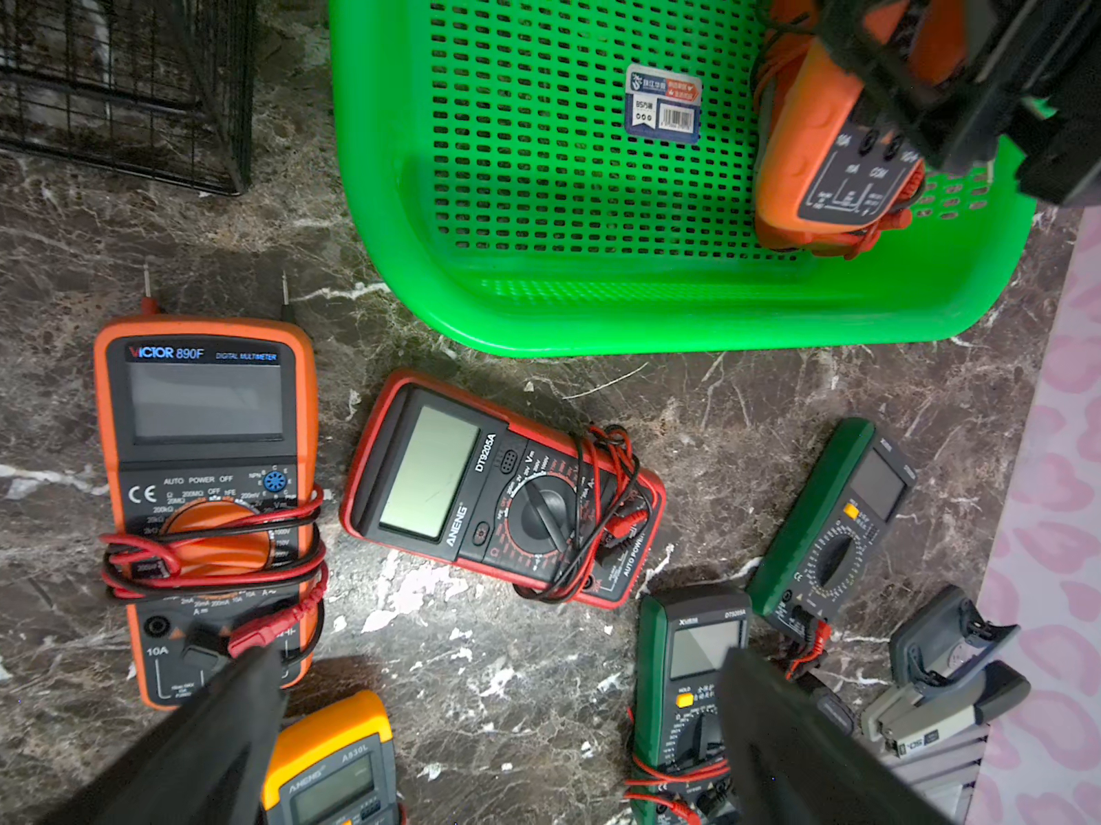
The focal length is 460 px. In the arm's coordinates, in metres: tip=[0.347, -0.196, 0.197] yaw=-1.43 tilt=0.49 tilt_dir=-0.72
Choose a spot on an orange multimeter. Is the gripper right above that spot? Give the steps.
Orange multimeter: at (212, 565)
Where the gripper would land: (389, 473)
Error right in the picture ≈ -0.077 m
Error up in the picture ≈ -0.026 m
Picture right, in the arm's axes = (cos(yaw), sin(yaw)) = (cos(-1.43), sin(-1.43)) = (0.140, -0.990)
Picture up, in the arm's axes = (-sin(yaw), cos(yaw)) = (0.990, 0.140)
Move = error right · picture right + error up · picture up = -0.077 · (0.140, -0.990) + (-0.026) · (0.990, 0.140) = (-0.037, 0.073) m
New position = tip + move = (0.347, -0.196) + (-0.037, 0.073) = (0.310, -0.123) m
Length of the move = √((-0.037)² + 0.073²) = 0.082 m
Lined up (within 0.02 m)? 0.082 ≥ 0.02, so no
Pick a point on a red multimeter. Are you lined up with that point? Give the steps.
Red multimeter: at (474, 488)
Where the gripper would land: (389, 473)
Error right in the picture ≈ 0.044 m
Error up in the picture ≈ -0.012 m
Picture right, in the arm's axes = (cos(yaw), sin(yaw)) = (cos(-1.43), sin(-1.43)) = (0.140, -0.990)
Picture up, in the arm's axes = (-sin(yaw), cos(yaw)) = (0.990, 0.140)
Move = error right · picture right + error up · picture up = 0.044 · (0.140, -0.990) + (-0.012) · (0.990, 0.140) = (-0.006, -0.045) m
New position = tip + move = (0.347, -0.196) + (-0.006, -0.045) = (0.341, -0.241) m
Length of the move = √((-0.006)² + (-0.045)²) = 0.045 m
Lined up (within 0.02 m)? 0.045 ≥ 0.02, so no
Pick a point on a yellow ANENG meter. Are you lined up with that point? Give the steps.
Yellow ANENG meter: at (332, 763)
Where the gripper would land: (389, 473)
Error right in the picture ≈ -0.036 m
Error up in the picture ≈ -0.144 m
Picture right, in the arm's axes = (cos(yaw), sin(yaw)) = (cos(-1.43), sin(-1.43)) = (0.140, -0.990)
Picture up, in the arm's axes = (-sin(yaw), cos(yaw)) = (0.990, 0.140)
Move = error right · picture right + error up · picture up = -0.036 · (0.140, -0.990) + (-0.144) · (0.990, 0.140) = (-0.148, 0.015) m
New position = tip + move = (0.347, -0.196) + (-0.148, 0.015) = (0.199, -0.181) m
Length of the move = √((-0.148)² + 0.015²) = 0.149 m
Lined up (within 0.02 m)? 0.149 ≥ 0.02, so no
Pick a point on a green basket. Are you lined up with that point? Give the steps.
Green basket: at (557, 236)
Where the gripper would land: (389, 473)
Error right in the picture ≈ 0.104 m
Error up in the picture ≈ 0.117 m
Picture right, in the arm's axes = (cos(yaw), sin(yaw)) = (cos(-1.43), sin(-1.43)) = (0.140, -0.990)
Picture up, in the arm's axes = (-sin(yaw), cos(yaw)) = (0.990, 0.140)
Move = error right · picture right + error up · picture up = 0.104 · (0.140, -0.990) + 0.117 · (0.990, 0.140) = (0.130, -0.087) m
New position = tip + move = (0.347, -0.196) + (0.130, -0.087) = (0.477, -0.283) m
Length of the move = √(0.130² + (-0.087)²) = 0.156 m
Lined up (within 0.02 m)? 0.156 ≥ 0.02, so no
